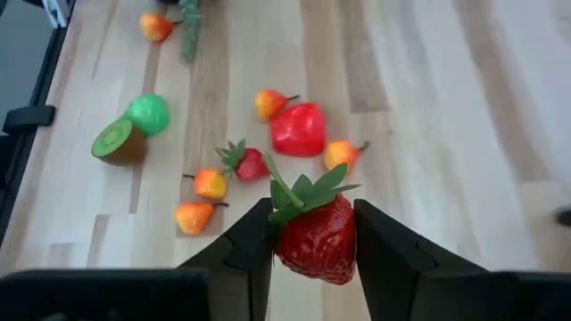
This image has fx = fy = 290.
Input: how far is it the bright green ball located at (146, 113) to the red strawberry located at (314, 235)
A rough figure will do. Reply in plain English.
Output: They're about 28 cm apart.
Input: Would you mind estimating how wide the halved kiwi is? A rough figure will do. Reply in plain English.
Output: Something like 5 cm.
Input: The smaller strawberry located at (247, 162) and the halved kiwi located at (117, 142): distance? A rough figure will do. Reply in plain English.
Output: Roughly 13 cm in a straight line.
